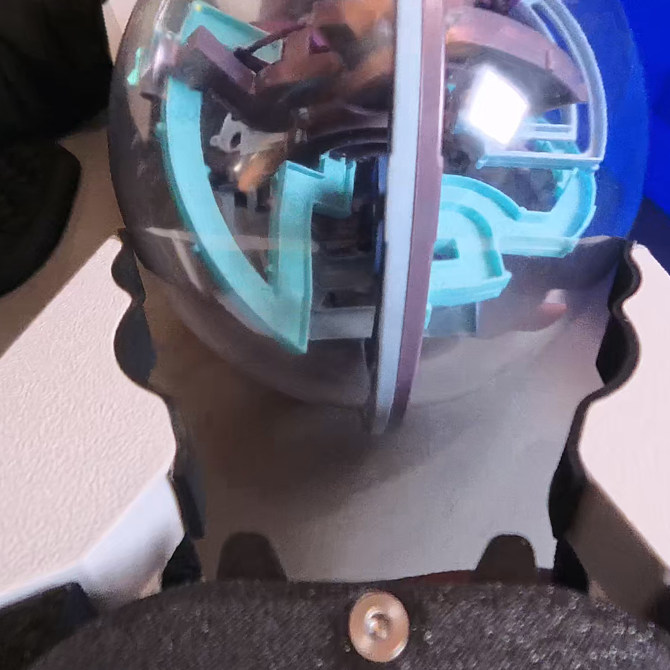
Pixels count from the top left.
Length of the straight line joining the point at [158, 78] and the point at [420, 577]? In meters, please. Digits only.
0.172

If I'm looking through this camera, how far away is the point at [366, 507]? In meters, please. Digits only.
0.201

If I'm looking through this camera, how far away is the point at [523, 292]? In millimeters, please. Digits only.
108

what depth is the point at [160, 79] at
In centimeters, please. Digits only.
10.8

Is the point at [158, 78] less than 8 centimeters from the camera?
no

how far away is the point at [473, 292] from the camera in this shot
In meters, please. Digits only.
0.102

